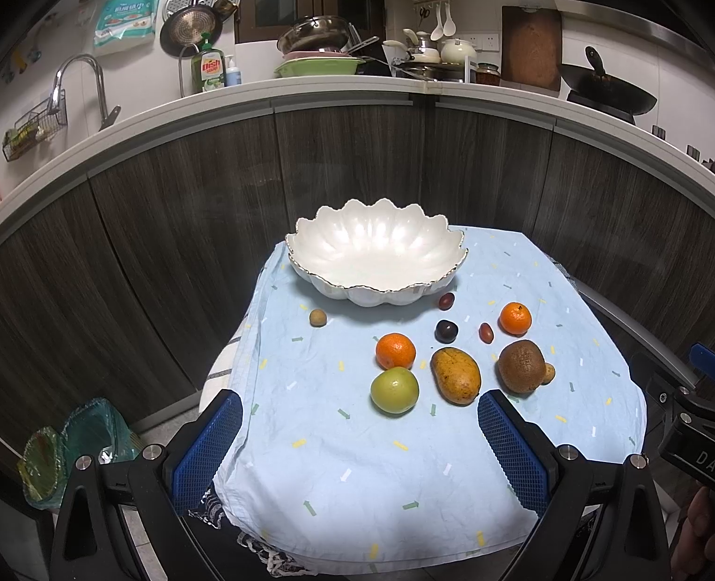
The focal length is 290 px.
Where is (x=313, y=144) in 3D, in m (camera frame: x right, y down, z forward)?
(-0.099, -0.328, 0.582)

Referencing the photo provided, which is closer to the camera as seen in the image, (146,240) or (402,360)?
(402,360)

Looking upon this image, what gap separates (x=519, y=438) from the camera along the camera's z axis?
69mm

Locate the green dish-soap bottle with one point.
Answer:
(209,70)

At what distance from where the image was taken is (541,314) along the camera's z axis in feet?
1.252

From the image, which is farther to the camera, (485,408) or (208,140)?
(208,140)

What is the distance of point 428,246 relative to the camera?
505 millimetres

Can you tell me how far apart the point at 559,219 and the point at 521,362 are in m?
0.444

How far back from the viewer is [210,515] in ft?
0.598

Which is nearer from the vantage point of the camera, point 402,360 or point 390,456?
point 390,456

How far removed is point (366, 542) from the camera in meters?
0.171

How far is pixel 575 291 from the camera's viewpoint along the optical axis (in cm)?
41.1

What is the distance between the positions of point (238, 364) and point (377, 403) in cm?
17.8

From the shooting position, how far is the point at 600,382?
269 mm

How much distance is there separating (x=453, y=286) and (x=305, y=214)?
1.304 ft

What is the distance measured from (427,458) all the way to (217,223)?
56.6 centimetres

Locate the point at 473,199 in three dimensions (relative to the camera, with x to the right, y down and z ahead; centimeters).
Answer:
(31.1, -25.0, 70.6)

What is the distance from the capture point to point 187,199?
1.573ft
